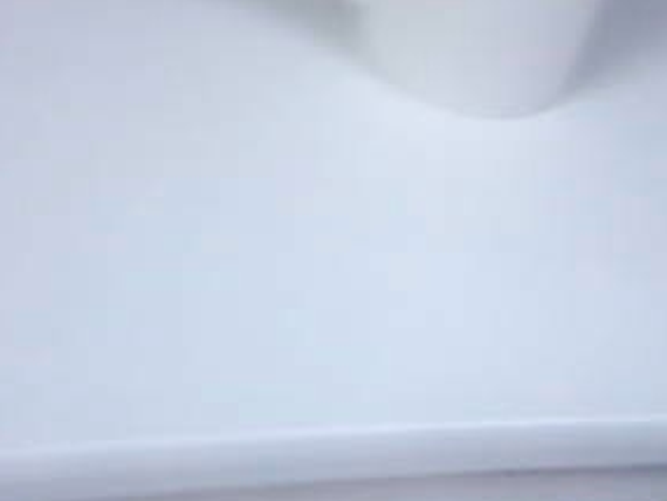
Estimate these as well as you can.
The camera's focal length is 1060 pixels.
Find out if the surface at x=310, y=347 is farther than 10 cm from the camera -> Yes.
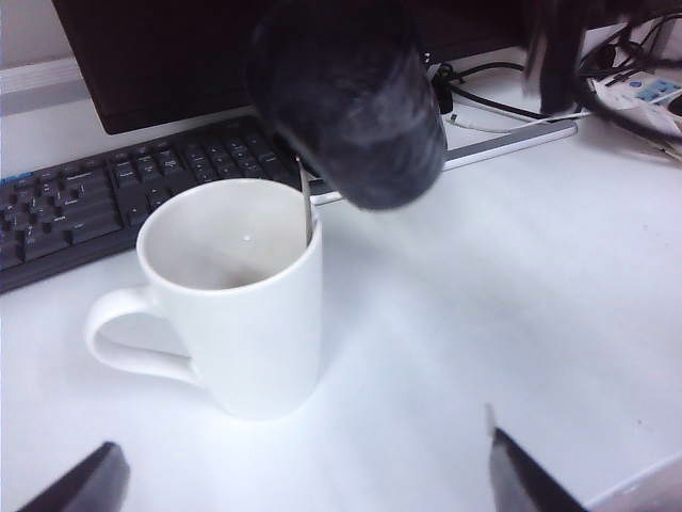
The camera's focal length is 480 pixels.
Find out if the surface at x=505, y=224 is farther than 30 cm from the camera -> Yes.
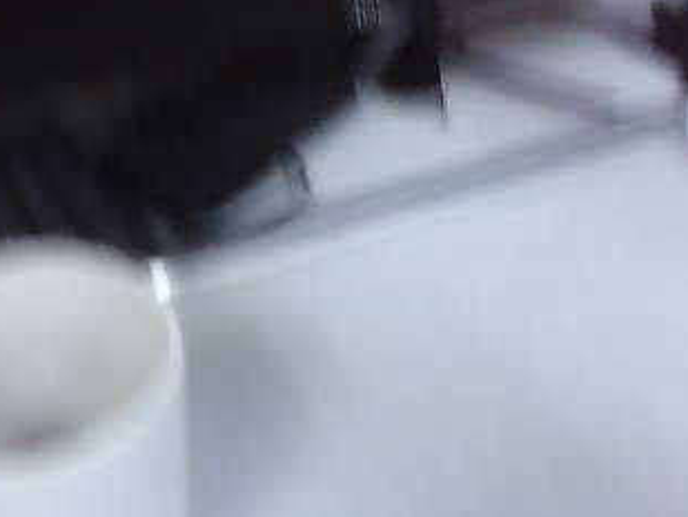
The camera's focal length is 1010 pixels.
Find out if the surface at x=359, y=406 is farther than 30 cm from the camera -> Yes.
